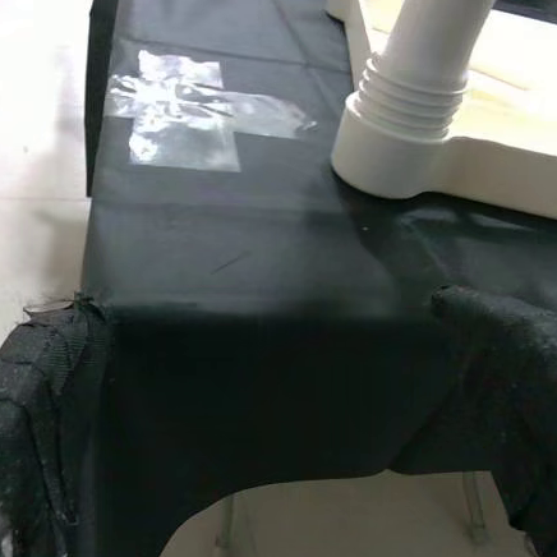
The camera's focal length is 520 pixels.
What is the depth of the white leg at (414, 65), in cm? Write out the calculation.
True span ≈ 3.6 cm
Endpoints: (383, 54), (465, 84)
Apparent span = √((465 − 383)² + (84 − 54)²) = 87 px
Depth = focal length × true span ÷ apparent span = 520 × 3.6 ÷ 87 = 21.5 cm
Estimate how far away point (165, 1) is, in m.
0.344
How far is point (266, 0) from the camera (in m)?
0.397
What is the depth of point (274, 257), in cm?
19.4
